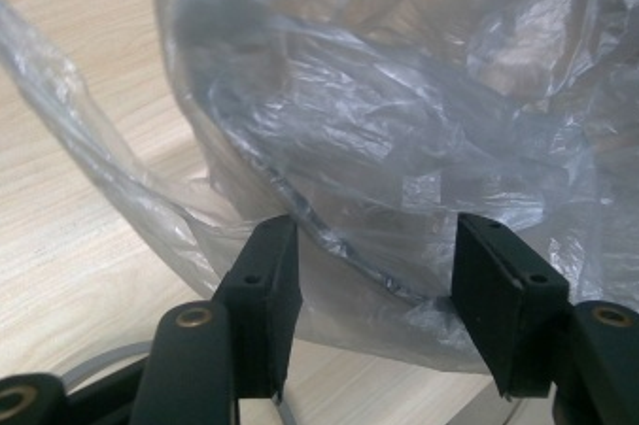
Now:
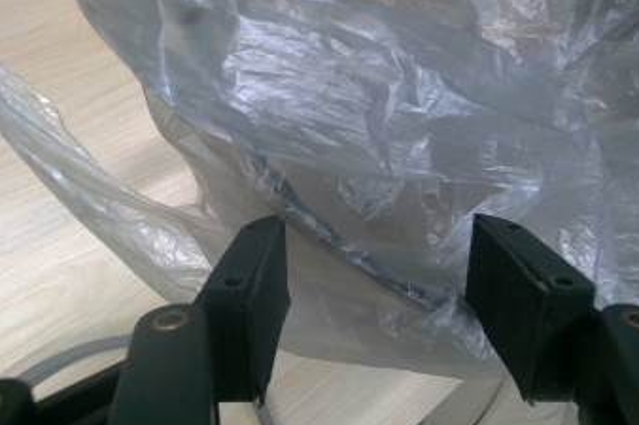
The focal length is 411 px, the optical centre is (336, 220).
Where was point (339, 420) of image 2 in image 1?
[361, 424]
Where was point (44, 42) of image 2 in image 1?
[80, 64]
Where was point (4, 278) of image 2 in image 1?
[45, 286]
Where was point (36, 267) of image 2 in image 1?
[74, 275]
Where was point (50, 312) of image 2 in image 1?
[86, 318]
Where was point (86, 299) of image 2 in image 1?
[119, 305]
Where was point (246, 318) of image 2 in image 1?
moved
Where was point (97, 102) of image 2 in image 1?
[128, 119]
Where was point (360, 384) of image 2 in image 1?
[381, 389]
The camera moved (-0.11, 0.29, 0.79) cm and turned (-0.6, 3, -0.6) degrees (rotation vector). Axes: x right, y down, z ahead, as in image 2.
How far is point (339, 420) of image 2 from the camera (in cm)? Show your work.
Match in image 1: (361, 424)
Lens distortion: small
Corrected for the turn = (361, 424) rotated by (0.6, -3, 0.6) degrees = (337, 418)
Parallax in x = 337 - 339 = -2 px, too small to triangulate
Depth by eye ~ 33.6 cm
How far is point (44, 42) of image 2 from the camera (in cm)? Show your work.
Match in image 1: (80, 64)
Lens distortion: small
Corrected for the turn = (80, 64) rotated by (0.6, -3, 0.6) degrees = (50, 51)
Parallax in y = 51 - 42 = 9 px, too small to triangulate
Depth by eye ~ 30.7 cm
